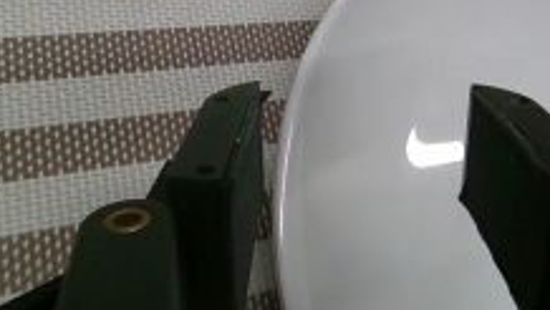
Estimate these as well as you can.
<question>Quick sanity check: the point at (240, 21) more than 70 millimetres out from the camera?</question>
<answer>yep</answer>
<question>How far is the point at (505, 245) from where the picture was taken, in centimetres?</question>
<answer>8.5 centimetres</answer>
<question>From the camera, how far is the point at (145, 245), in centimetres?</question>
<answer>6.7 centimetres</answer>
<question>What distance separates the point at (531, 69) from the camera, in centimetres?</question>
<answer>17.0 centimetres</answer>
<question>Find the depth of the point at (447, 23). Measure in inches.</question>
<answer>6.2 inches</answer>
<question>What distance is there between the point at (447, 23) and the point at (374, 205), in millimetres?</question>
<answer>61 millimetres</answer>
